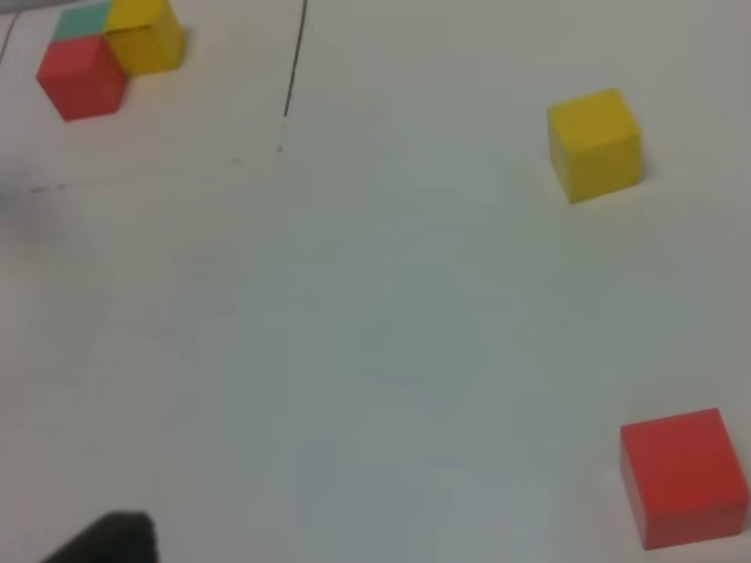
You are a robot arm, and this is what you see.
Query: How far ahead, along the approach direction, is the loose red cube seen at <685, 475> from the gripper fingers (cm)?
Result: 16.2
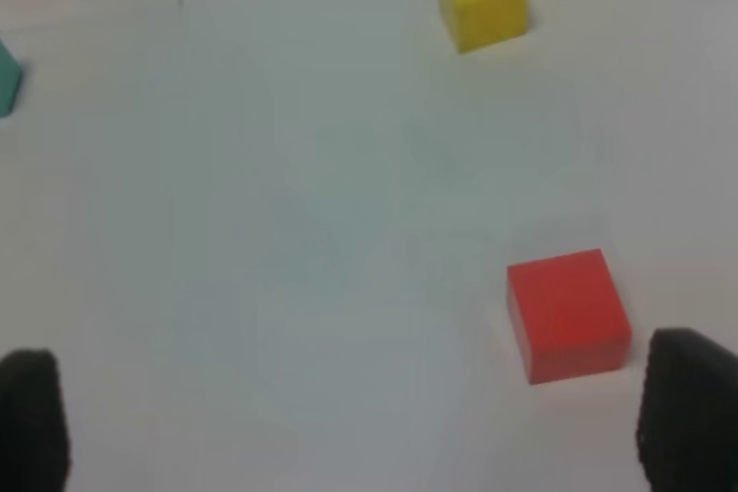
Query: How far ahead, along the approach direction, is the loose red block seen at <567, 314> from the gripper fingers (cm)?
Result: 16.1
